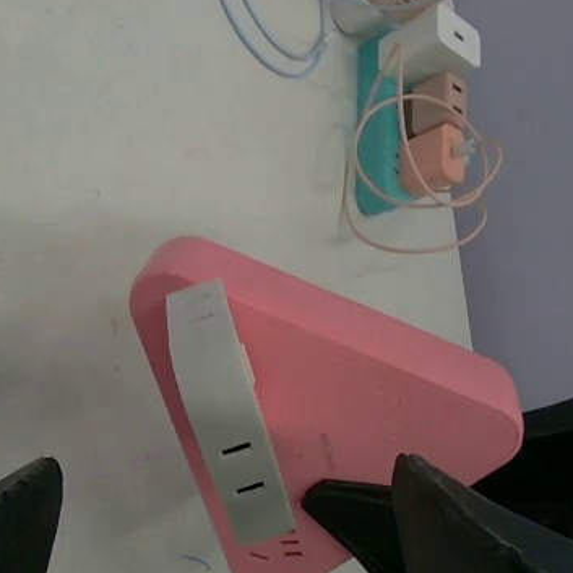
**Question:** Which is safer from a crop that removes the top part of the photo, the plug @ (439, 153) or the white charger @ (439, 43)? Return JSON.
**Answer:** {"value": "the plug"}

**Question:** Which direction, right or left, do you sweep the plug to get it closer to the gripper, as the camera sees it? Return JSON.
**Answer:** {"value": "left"}

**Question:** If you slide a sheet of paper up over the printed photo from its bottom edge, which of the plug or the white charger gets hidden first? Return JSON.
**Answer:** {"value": "the plug"}

